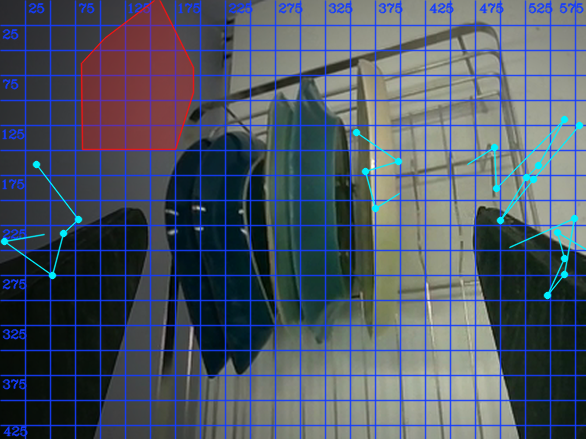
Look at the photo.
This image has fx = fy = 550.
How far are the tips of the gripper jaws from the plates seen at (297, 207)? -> From the fingertips, the distance to the plates seen at (297, 207) comes to 186 millimetres.
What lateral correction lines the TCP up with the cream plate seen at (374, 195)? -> Measured left/right from the fingertips, the cream plate seen at (374, 195) sits 32 millimetres to the right.
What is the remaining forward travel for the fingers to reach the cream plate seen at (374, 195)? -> To be level with the cream plate seen at (374, 195), the gripper must still advance 98 millimetres.
